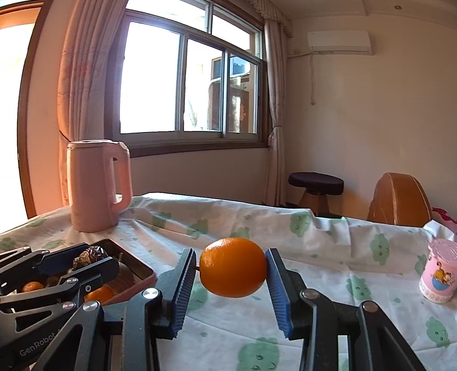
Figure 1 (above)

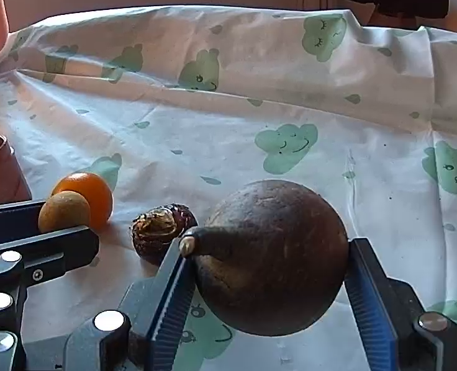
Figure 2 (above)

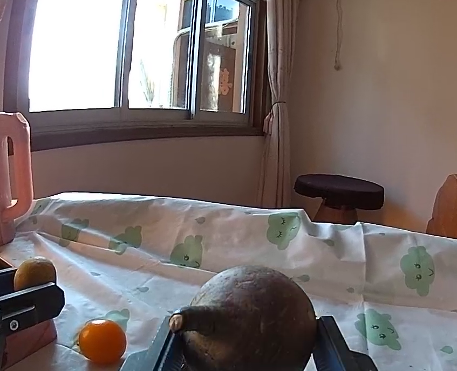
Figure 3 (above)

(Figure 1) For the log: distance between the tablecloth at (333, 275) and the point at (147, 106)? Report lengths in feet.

About 5 feet, straight-line.

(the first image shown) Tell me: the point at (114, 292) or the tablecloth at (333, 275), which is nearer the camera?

The point at (114, 292), by the look of it.

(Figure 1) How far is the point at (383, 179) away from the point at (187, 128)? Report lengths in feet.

I get 5 feet.

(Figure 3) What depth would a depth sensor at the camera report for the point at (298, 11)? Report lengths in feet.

Estimated at 8 feet.

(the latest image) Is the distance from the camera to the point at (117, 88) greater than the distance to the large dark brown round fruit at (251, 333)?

Yes.

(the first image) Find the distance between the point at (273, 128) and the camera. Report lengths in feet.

It's about 7 feet away.

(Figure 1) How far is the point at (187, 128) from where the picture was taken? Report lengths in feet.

About 5 feet from the camera.

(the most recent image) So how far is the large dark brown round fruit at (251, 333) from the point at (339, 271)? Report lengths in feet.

It's about 1 foot.

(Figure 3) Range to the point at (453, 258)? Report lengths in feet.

Approximately 1 foot.

